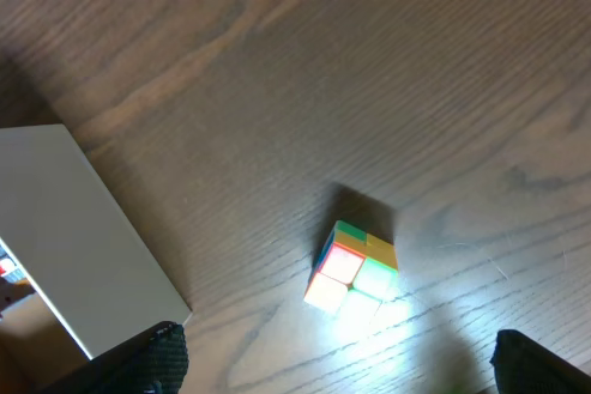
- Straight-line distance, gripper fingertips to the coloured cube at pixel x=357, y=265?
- 16.8 centimeters
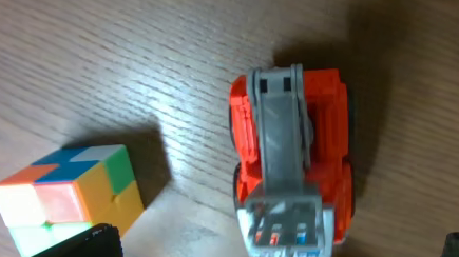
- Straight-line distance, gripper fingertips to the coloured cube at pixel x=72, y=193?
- 13.1 centimeters
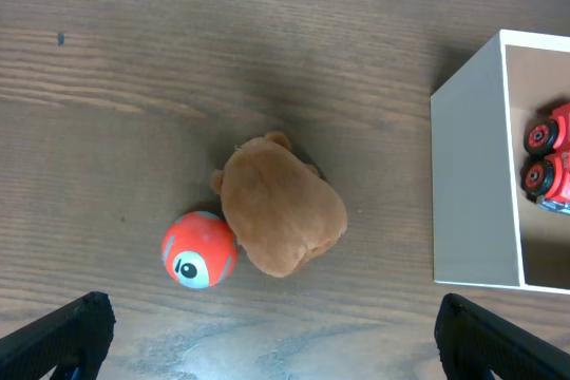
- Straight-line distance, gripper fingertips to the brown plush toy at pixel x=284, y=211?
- 13.4 centimeters
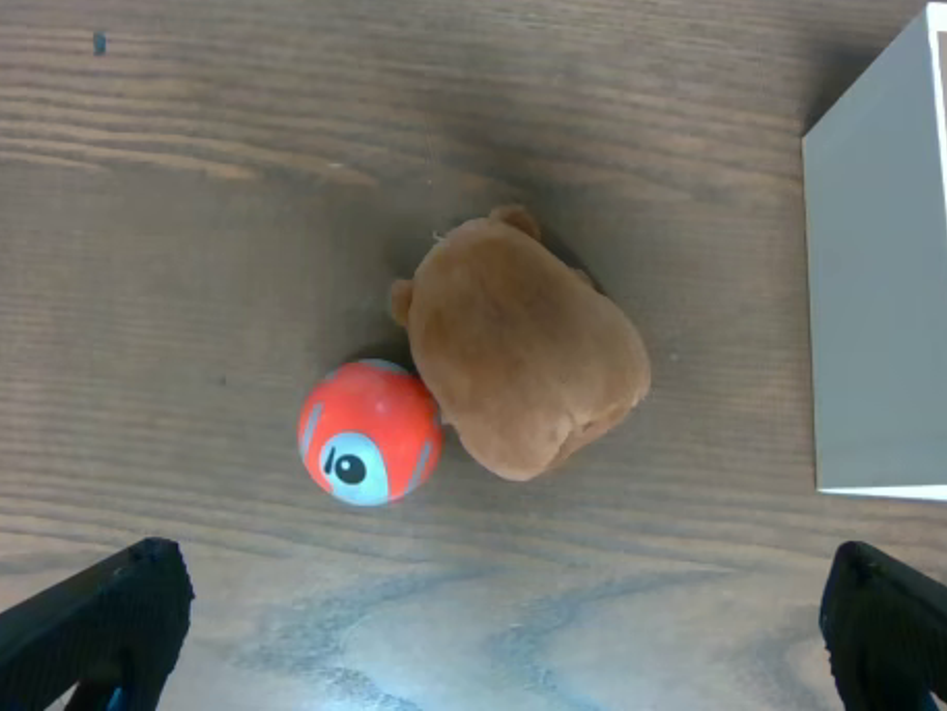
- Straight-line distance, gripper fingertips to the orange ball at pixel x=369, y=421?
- 16.8 centimeters
